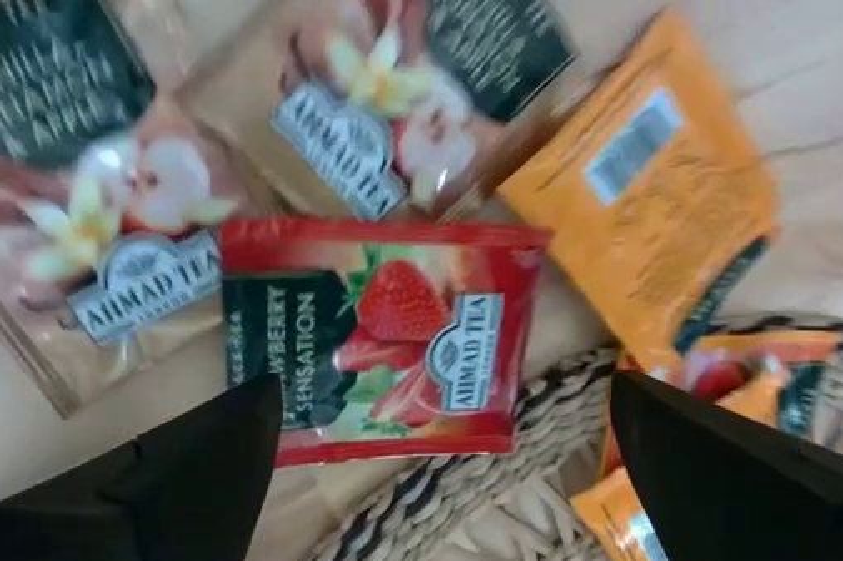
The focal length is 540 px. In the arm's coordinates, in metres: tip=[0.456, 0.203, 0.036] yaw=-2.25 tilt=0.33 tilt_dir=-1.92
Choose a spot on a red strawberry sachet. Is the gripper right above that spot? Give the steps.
Red strawberry sachet: at (377, 310)
Where the gripper would land: (410, 357)
Offset right in the image ~ -0.008 m
Offset up in the image ~ 0.013 m
Image right, in the arm's axes = (cos(yaw), sin(yaw)) = (cos(-2.25), sin(-2.25)) = (-0.628, -0.778)
Image up, in the arm's axes = (-sin(yaw), cos(yaw)) = (0.778, -0.628)
Move = offset right * image right + offset up * image up = -0.008 * (-0.628, -0.778) + 0.013 * (0.778, -0.628) = (0.015, -0.002) m
New position = tip + move = (0.456, 0.203) + (0.015, -0.002) = (0.471, 0.201) m
Distance to move = sqrt(0.015**2 + (-0.002)**2) = 0.015 m
Lined up (within 0.02 m)? 0.015 < 0.02, so yes
